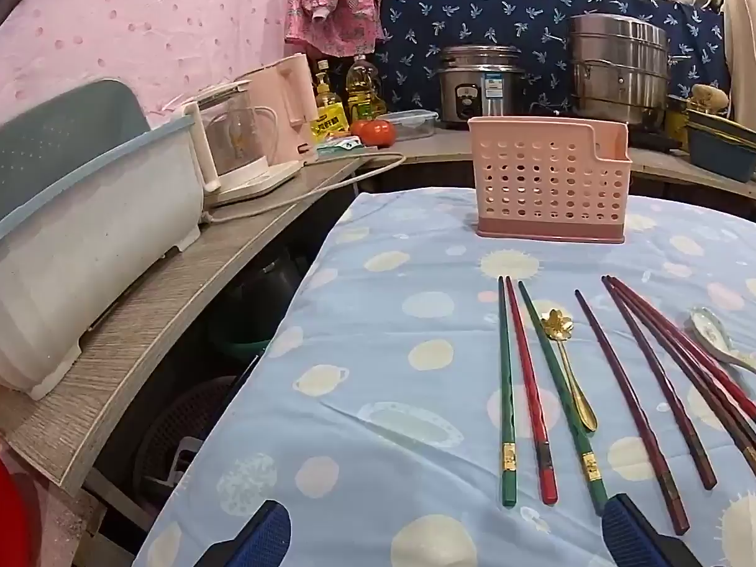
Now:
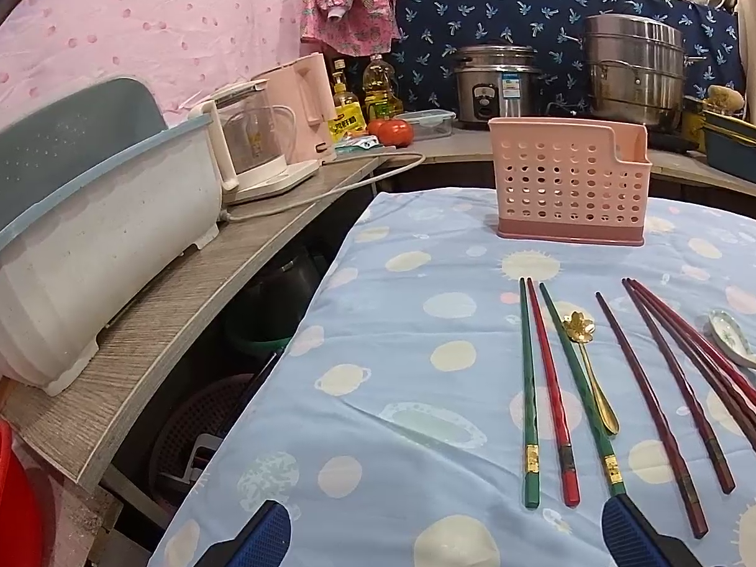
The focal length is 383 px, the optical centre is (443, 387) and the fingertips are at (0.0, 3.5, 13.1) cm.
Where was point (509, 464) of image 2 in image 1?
[487, 463]
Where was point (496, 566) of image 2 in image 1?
[473, 566]
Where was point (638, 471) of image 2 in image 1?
[618, 469]
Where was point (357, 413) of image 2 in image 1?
[335, 413]
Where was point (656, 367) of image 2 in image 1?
[636, 364]
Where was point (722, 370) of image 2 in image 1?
[703, 366]
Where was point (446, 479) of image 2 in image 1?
[424, 479]
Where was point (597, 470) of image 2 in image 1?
[576, 468]
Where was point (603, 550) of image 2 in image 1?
[587, 549]
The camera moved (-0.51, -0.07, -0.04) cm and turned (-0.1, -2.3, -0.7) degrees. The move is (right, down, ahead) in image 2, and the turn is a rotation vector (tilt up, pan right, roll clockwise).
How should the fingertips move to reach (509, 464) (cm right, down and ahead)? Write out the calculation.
Same point in image 1: (487, 463)
Lens distortion: small
Corrected for the turn = (487, 463) rotated by (0.1, 2.3, 0.7) degrees = (502, 463)
Shift in x = 502 − 509 = -7 px, too small to triangulate
Depth by eye ≈ 22.5 cm
Right of the camera ≈ 4.0 cm
Down from the camera ≈ 4.7 cm
Offset = (right, down, depth) − fingertips = (4.0, 4.7, 22.5) − (0.0, 3.5, 13.1) = (4.0, 1.2, 9.4) cm
Would the fingertips close on that exact spot? no
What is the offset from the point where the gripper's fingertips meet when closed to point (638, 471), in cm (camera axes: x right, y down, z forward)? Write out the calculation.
Same point in image 1: (618, 469)
Lens distortion: too large to triangulate
Depth by eye ≈ 20.7 cm
Right of the camera ≈ 11.9 cm
Down from the camera ≈ 5.1 cm
Offset = (right, down, depth) − fingertips = (11.9, 5.1, 20.7) − (0.0, 3.5, 13.1) = (11.9, 1.6, 7.6) cm
Would the fingertips close on that exact spot? no
